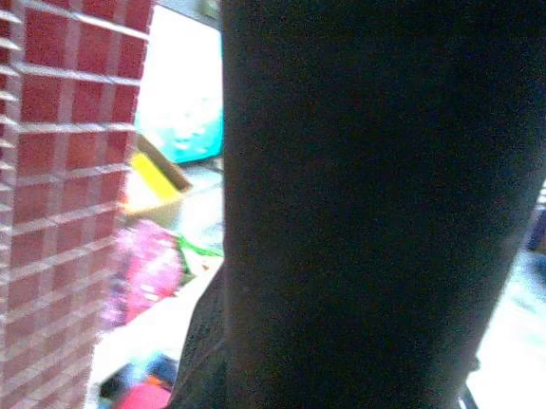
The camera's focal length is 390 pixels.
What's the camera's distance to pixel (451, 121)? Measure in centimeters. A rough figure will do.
7 centimeters
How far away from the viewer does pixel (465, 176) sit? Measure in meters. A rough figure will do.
0.07 meters
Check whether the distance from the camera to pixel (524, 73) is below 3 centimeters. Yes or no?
no
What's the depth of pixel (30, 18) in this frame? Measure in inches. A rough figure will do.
10 inches
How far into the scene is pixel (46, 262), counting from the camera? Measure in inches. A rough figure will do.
14 inches
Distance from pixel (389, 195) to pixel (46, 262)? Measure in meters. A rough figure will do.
0.38 meters
